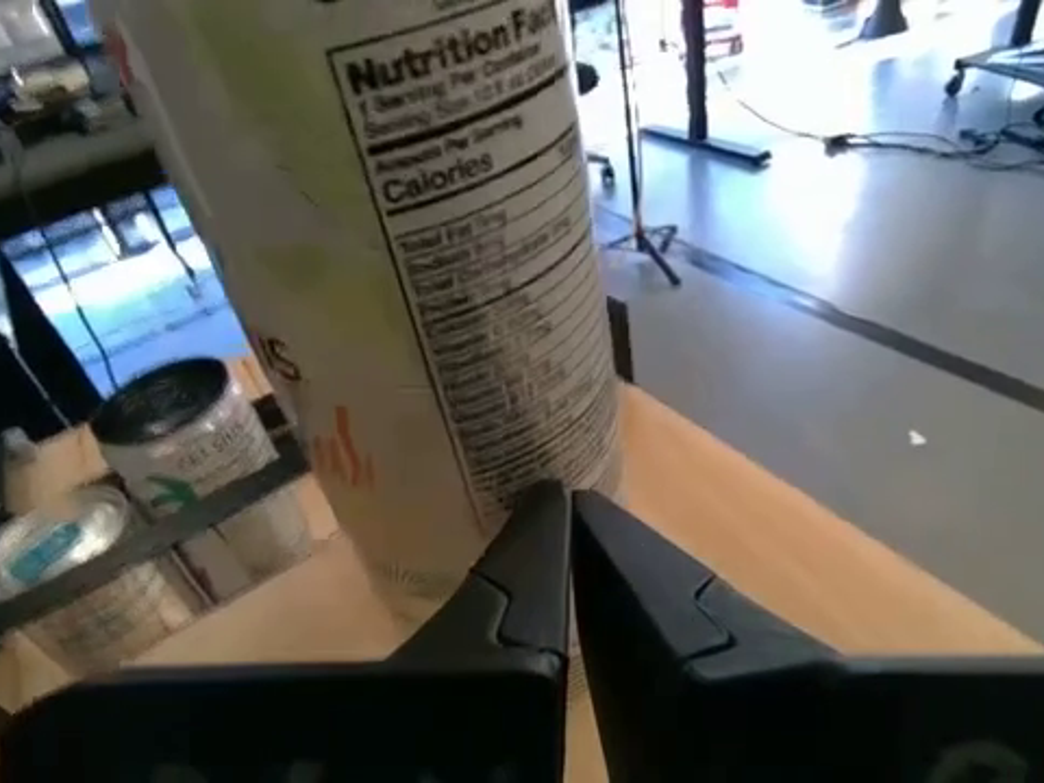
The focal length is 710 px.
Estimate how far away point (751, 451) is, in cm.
160.9
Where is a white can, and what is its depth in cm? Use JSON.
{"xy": [364, 122], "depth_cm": 8.1}
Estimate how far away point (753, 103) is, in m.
3.316
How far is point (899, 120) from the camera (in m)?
2.879
